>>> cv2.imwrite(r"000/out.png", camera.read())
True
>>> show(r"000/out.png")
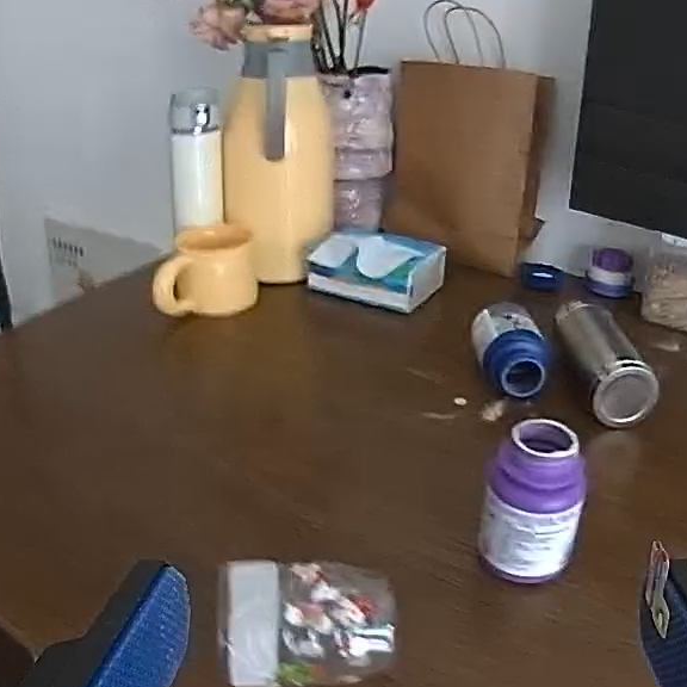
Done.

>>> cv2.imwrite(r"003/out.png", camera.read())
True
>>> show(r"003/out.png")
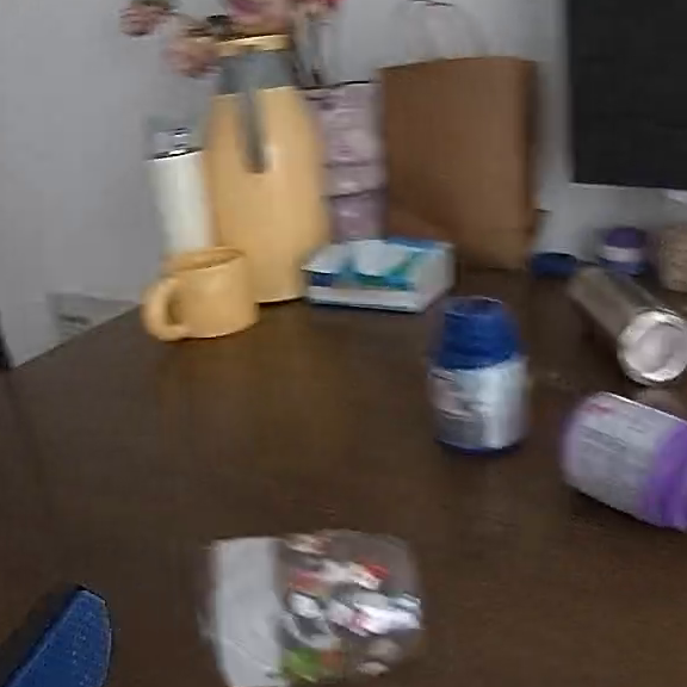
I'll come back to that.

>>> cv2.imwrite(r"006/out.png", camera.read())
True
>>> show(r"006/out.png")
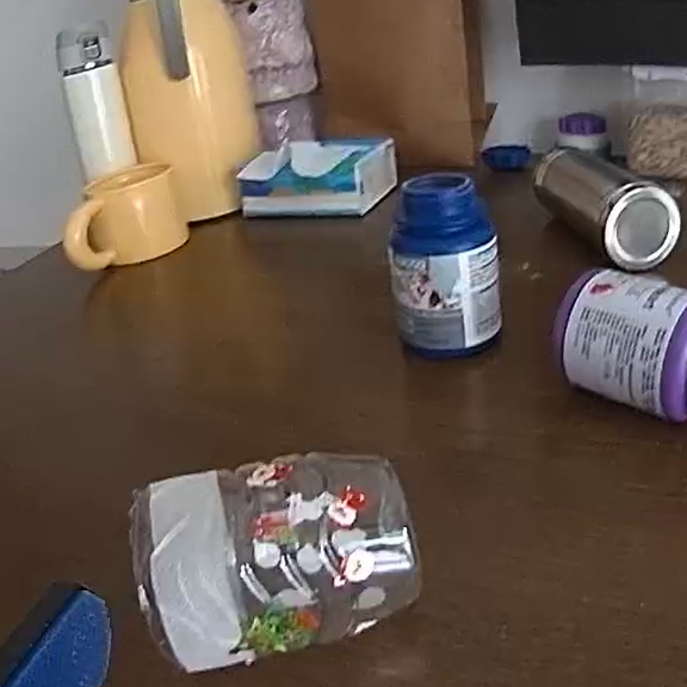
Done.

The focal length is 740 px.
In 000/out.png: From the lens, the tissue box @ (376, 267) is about seven hundred ninety millimetres away.
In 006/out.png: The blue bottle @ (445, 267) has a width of sixty-two millimetres.
